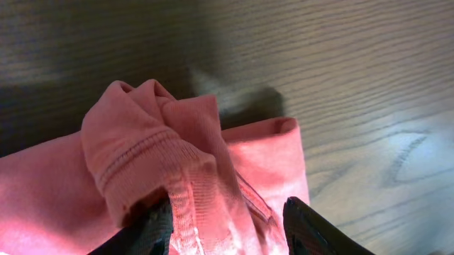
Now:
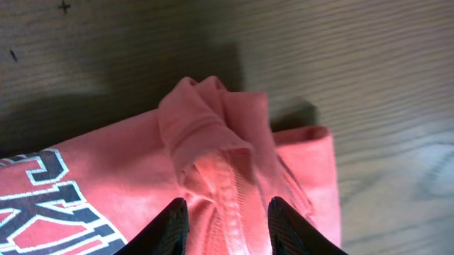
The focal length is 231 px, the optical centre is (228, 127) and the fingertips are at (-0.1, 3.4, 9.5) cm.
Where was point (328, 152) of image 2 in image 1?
[297, 145]
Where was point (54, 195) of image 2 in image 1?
out of view
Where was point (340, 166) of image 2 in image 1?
[310, 159]
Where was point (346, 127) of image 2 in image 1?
[318, 119]
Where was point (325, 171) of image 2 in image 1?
[294, 164]
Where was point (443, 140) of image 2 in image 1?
[410, 129]
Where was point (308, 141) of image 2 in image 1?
[276, 135]
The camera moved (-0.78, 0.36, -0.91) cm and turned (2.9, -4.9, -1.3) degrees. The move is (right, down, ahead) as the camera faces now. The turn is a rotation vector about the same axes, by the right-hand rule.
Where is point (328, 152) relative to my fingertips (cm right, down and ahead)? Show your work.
Match in image 1: (297, 145)
Lens distortion: small
With the camera's turn undone = (297, 145) rotated by (-2.9, 4.9, 1.3) degrees = (319, 159)
Disparity in x = 319 - 328 = -9 px, too small to triangulate
Depth ≈ 14.8 cm
Right of the camera = (x - centre x) * depth / focal length = (328 - 228) * 14.8 / 231 = 6.4 cm
Down from the camera = (y - centre y) * depth / focal length = (152 - 127) * 14.8 / 231 = 1.6 cm
Offset = (right, down, depth) - fingertips = (6.4, 1.6, 14.8) - (-0.1, 3.4, 9.5) = (6.5, -1.8, 5.3) cm
Between the fingers? no
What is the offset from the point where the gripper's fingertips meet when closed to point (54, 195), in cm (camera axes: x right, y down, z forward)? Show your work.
Match in image 1: out of view, so can't triangulate
Depth ≈ 12.6 cm
Right of the camera = (x - centre x) * depth / focal length = (54 - 228) * 12.6 / 231 = -9.5 cm
Down from the camera = (y - centre y) * depth / focal length = (195 - 127) * 12.6 / 231 = 3.7 cm
Offset = (right, down, depth) - fingertips = (-9.5, 3.7, 12.6) - (-0.1, 3.4, 9.5) = (-9.4, 0.3, 3.1) cm
Between the fingers? no
